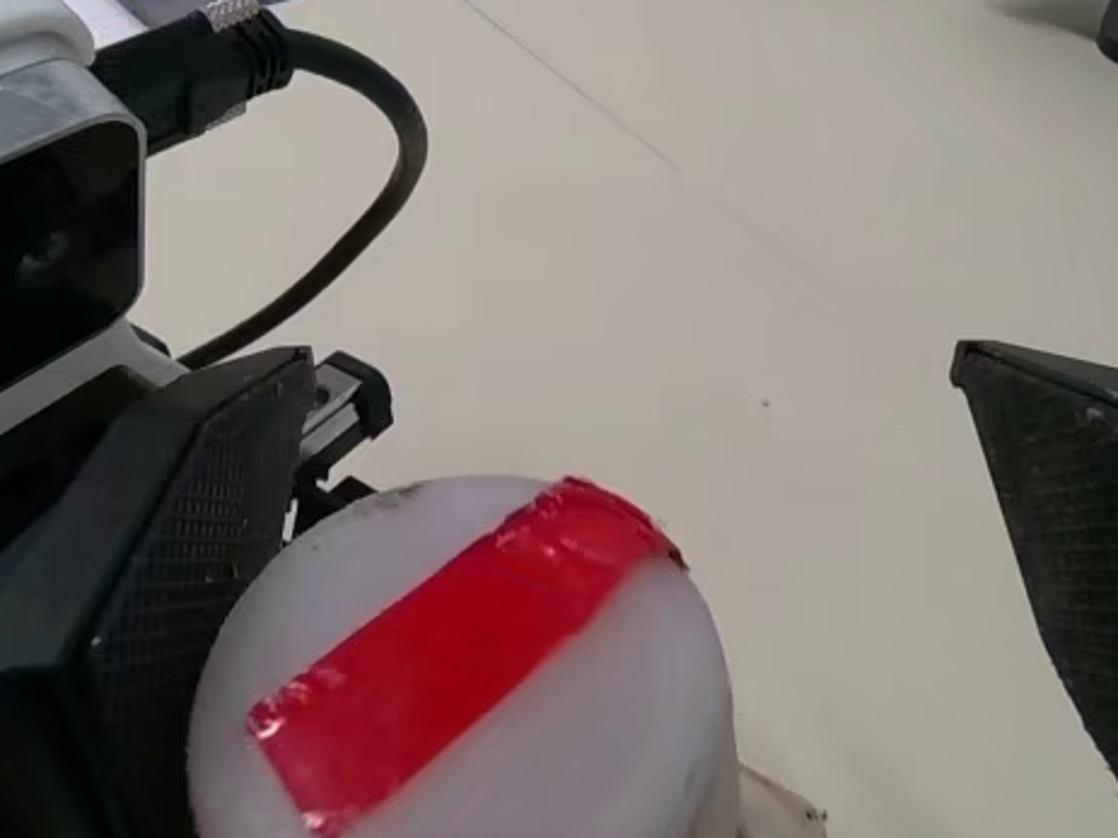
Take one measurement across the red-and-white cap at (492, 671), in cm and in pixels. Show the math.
Actual size ~ 3.9 cm
Opposite edges: (206, 671), (725, 671)
Size in pixels = 725 - 206 = 519 px
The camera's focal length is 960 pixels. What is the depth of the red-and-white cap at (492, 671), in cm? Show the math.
Distance = focal length * actual size / size in pixels = 960 * 3.9 / 519 = 7.2 cm
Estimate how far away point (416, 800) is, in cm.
6.3
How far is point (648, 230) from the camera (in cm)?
42.1
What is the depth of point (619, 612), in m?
0.074
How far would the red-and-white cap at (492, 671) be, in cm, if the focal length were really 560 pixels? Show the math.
Distance = focal length * actual size / size in pixels = 560 * 3.9 / 519 = 4.2 cm
